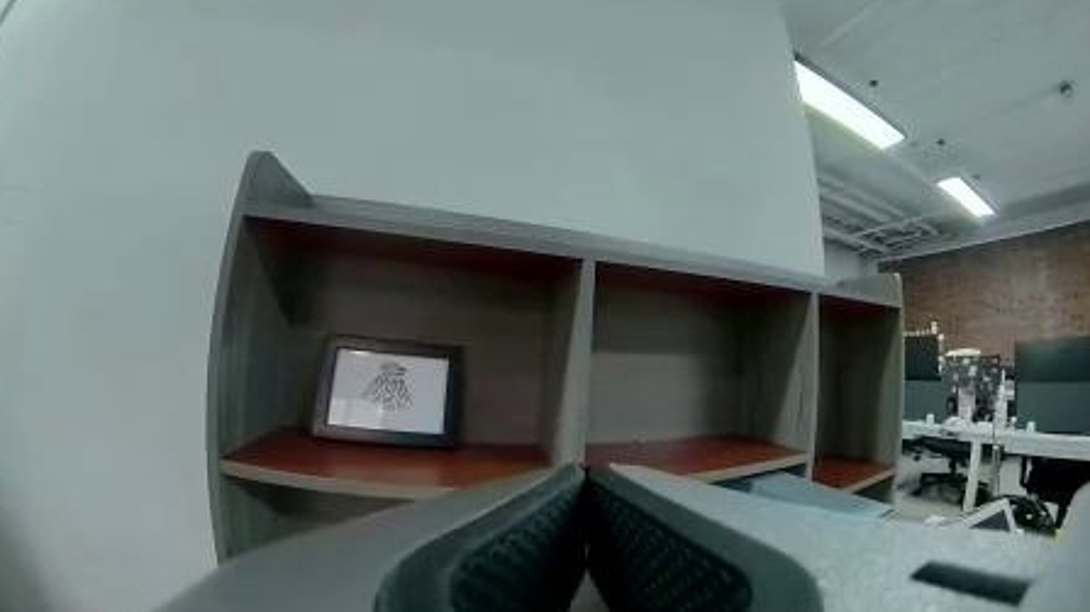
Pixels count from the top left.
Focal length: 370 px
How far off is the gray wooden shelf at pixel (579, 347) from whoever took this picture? 319mm
